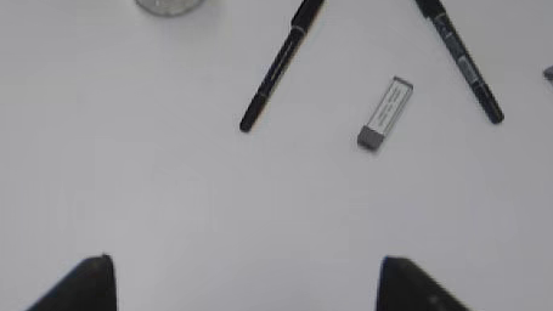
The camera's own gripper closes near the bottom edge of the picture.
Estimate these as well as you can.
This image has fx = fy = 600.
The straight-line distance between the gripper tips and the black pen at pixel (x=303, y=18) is 34.6 centimeters.
